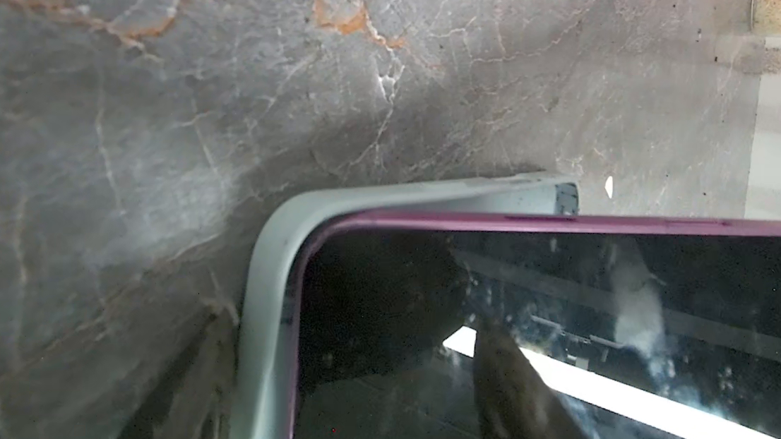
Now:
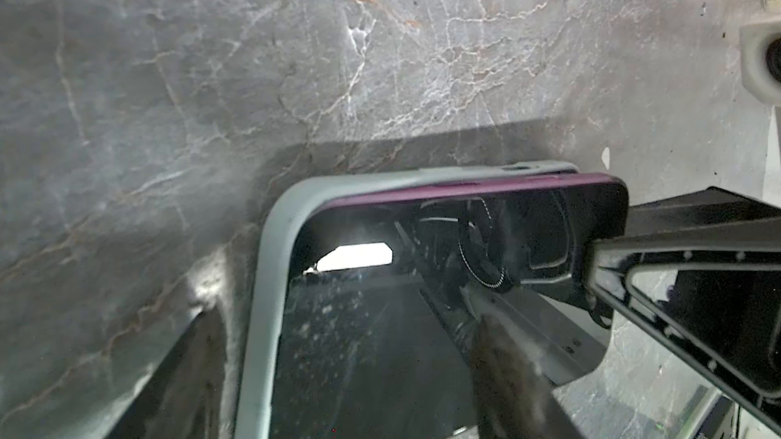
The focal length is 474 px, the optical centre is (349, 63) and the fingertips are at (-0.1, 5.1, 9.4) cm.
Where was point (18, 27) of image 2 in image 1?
[59, 97]
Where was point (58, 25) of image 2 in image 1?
[98, 93]
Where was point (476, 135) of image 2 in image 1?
[493, 173]
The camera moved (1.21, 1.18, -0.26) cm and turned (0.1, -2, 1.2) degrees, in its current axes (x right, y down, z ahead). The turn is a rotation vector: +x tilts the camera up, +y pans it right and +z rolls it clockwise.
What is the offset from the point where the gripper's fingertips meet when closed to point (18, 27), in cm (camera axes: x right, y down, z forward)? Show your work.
Same point in image 1: (59, 97)
Lens distortion: small
Corrected for the turn = (59, 97) rotated by (-0.1, 2, -1.2) degrees = (82, 103)
Shift in y = 103 - 27 = 76 px
Pixels from centre = 103 - 63 = 40 px
Depth = (focal length * move down - pixels from centre * move ahead) / shift = (474 * 1.18 - 40 * (-0.26)) / 76 = (559.32 - (-10.4)) / 76 = 569.72 / 76 = 7.5 cm
Right of the camera = (x - centre x) * depth / focal length = (18 - 349) * 7.5 / 474 = -5.2 cm
Down from the camera = (y - centre y) * depth / focal length = (27 - 63) * 7.5 / 474 = -0.6 cm
From the fingertips = (right, down, depth) - fingertips = (-5.2, -0.6, 7.5) - (-0.1, 5.1, 9.4) = (-5.1, -5.7, -1.9) cm
Between the fingers? no
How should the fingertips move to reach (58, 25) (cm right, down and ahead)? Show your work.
Same point in image 1: (98, 93)
Lens distortion: small
Corrected for the turn = (98, 93) rotated by (-0.1, 2, -1.2) degrees = (119, 98)
Shift in y = 98 - 25 = 73 px
Pixels from centre = 98 - 63 = 35 px
Depth = (focal length * move down - pixels from centre * move ahead) / shift = (474 * 1.18 - 35 * (-0.26)) / 73 = (559.32 - (-9.1)) / 73 = 568.42 / 73 = 7.8 cm
Right of the camera = (x - centre x) * depth / focal length = (58 - 349) * 7.8 / 474 = -4.8 cm
Down from the camera = (y - centre y) * depth / focal length = (25 - 63) * 7.8 / 474 = -0.6 cm
From the fingertips = (right, down, depth) - fingertips = (-4.8, -0.6, 7.8) - (-0.1, 5.1, 9.4) = (-4.7, -5.7, -1.6) cm
Between the fingers? no
